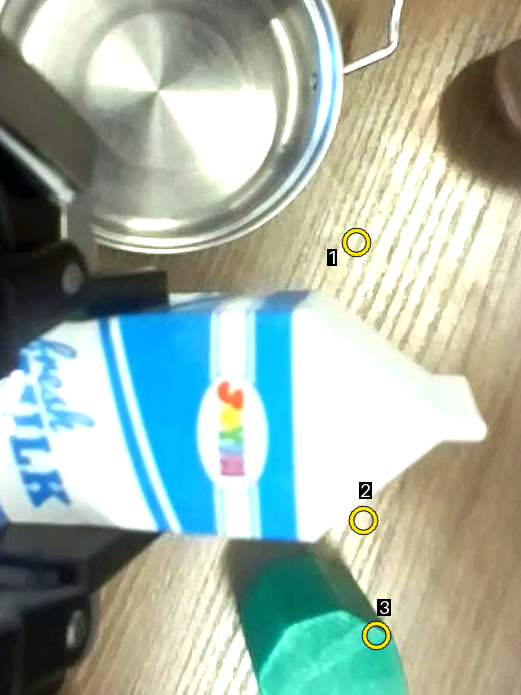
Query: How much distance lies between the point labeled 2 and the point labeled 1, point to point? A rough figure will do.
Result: about 9 centimetres
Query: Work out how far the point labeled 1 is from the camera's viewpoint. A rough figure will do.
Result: about 27 centimetres
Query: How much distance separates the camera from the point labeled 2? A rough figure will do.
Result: about 27 centimetres
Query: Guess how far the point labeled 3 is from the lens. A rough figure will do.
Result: about 23 centimetres
